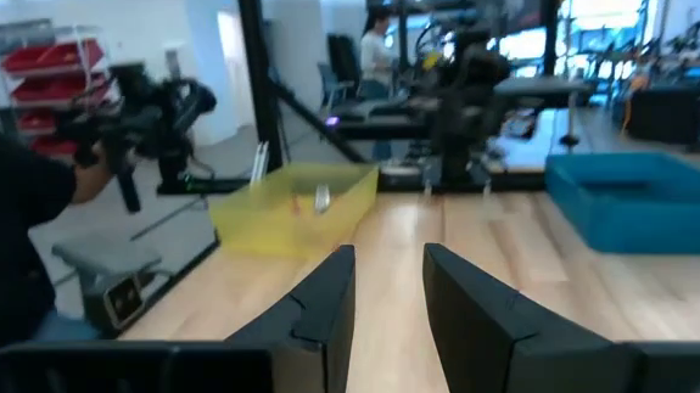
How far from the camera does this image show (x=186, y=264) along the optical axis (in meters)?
0.537

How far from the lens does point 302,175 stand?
78.1 cm

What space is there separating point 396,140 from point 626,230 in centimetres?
83.0

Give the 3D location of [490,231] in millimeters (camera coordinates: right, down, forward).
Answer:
(202, 51, 564)

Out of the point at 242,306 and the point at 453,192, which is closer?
the point at 242,306

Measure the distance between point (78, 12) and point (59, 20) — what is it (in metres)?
0.235

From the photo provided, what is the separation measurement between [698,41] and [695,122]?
3.553 ft

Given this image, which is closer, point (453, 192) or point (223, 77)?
point (453, 192)

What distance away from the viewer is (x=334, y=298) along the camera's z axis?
0.073 metres

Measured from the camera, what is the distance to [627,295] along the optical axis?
1.314 feet

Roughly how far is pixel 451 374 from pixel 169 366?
0.066 meters

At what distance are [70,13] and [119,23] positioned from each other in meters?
0.530

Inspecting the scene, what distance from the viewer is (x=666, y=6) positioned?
13.705ft

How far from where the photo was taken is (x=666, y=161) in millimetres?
619

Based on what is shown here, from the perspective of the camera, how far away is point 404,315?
1.315 feet

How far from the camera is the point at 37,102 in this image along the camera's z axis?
4534 mm

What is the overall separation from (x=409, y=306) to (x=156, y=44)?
17.567 feet

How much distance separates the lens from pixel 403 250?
537 millimetres

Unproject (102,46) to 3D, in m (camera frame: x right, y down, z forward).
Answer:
(-2.945, -1.788, 4.694)

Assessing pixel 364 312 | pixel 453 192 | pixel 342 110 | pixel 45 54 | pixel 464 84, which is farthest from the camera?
pixel 45 54

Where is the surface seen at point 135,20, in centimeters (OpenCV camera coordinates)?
(-254.5, -210.1, 467.1)

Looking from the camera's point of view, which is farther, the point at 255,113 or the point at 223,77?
the point at 223,77

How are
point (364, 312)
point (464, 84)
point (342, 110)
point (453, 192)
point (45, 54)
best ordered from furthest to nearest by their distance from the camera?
point (45, 54), point (342, 110), point (453, 192), point (464, 84), point (364, 312)
